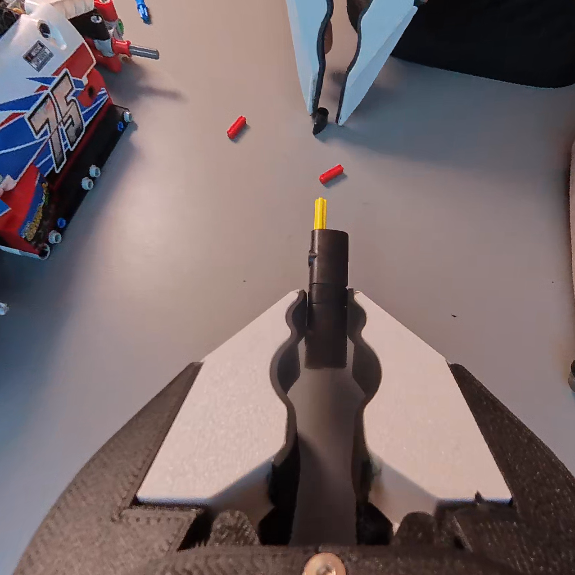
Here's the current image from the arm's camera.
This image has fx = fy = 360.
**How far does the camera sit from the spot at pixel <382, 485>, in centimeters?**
6.4 centimeters

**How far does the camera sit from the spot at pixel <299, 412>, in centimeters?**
15.0 centimeters

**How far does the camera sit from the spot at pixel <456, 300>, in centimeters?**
18.0 centimeters

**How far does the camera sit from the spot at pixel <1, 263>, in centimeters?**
17.6 centimeters

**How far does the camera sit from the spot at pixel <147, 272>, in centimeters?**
17.8 centimeters

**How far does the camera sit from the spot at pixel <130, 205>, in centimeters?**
19.5 centimeters

